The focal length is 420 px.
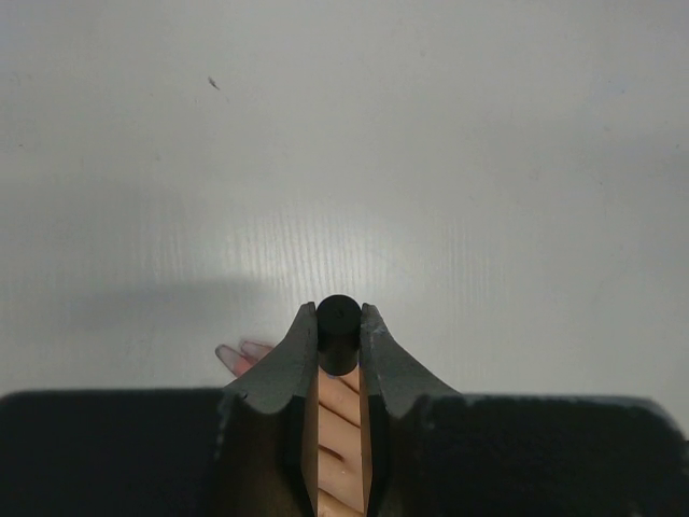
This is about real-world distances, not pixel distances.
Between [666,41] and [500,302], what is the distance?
27.5 cm

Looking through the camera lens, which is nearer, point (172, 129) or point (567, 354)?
point (172, 129)

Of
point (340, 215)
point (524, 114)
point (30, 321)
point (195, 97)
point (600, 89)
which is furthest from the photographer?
point (600, 89)

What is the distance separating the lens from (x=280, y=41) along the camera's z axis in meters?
0.240

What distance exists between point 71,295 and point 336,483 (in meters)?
0.168

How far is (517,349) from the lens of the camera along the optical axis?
0.994 feet

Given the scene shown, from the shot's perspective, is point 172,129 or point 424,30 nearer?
point 172,129

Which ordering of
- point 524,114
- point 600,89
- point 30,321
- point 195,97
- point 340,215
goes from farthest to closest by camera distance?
1. point 600,89
2. point 524,114
3. point 340,215
4. point 195,97
5. point 30,321

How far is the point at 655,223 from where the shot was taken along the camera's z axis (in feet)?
1.154

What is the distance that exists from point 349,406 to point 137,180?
166 mm

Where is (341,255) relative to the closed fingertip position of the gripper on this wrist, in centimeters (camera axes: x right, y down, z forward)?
(-0.1, -2.3, 10.6)

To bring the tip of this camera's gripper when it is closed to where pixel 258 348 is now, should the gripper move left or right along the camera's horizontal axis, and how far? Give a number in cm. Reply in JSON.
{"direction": "left", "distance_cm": 4.7}

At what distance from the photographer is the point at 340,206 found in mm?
255

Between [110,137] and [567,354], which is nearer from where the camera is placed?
[110,137]

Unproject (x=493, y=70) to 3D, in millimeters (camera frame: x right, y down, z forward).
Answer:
(102, -135, 292)

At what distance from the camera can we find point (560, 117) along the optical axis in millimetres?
313

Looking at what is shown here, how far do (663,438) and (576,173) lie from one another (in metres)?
0.336

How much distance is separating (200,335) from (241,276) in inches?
1.52

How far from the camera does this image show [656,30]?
1.144ft

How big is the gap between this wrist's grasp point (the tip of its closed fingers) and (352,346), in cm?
1.7

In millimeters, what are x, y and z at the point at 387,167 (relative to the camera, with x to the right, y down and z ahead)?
(25, -61, 265)

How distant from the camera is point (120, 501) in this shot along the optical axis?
0.029 metres

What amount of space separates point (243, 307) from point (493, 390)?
0.184 metres

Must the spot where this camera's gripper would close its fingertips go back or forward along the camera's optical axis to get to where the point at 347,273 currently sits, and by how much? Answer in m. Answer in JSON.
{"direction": "forward", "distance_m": 0.107}

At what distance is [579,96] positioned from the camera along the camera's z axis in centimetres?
32.0

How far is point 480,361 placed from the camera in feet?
0.959

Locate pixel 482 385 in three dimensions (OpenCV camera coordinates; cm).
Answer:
(9.5, 8.3, 29.3)
